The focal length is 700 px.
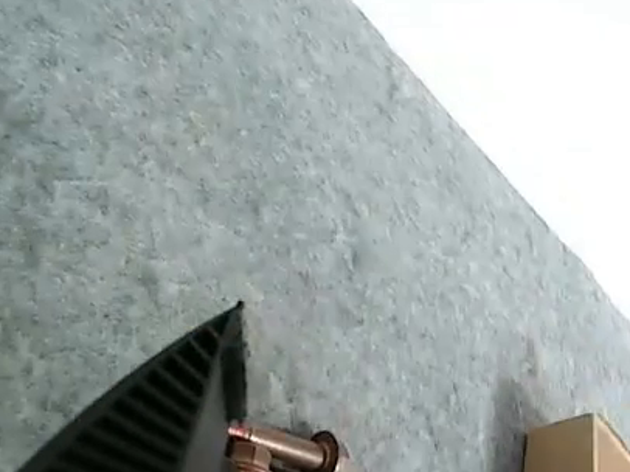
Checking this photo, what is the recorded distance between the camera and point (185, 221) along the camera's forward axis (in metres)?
0.268

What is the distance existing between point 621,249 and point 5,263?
20.08 inches

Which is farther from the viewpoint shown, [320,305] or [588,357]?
[588,357]

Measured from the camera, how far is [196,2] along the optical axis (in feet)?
1.089

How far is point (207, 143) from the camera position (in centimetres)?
29.6

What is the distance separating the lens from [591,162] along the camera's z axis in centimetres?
52.8

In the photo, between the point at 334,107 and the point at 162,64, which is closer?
the point at 162,64

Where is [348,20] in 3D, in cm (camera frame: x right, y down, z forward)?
(2.1, -13.7, 44.6)

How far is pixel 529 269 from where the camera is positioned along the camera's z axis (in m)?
0.510

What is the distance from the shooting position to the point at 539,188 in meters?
0.552

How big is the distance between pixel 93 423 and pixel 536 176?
494mm

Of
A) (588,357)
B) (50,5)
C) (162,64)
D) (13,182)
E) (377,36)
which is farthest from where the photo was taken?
(588,357)

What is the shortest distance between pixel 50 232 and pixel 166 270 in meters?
0.046

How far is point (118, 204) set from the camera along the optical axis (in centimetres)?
24.7

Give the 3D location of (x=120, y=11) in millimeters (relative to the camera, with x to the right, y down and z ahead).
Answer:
(-81, -94, 288)

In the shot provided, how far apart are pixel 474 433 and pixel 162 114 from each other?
225mm

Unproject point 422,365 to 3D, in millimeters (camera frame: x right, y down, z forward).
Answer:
(54, 65, 354)

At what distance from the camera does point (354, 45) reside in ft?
1.440

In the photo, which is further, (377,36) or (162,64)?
(377,36)

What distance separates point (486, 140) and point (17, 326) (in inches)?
15.79

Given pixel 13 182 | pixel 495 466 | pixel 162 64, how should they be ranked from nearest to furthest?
pixel 13 182 < pixel 162 64 < pixel 495 466

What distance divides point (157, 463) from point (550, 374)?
41.4 centimetres

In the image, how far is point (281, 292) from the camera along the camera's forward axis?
294 mm
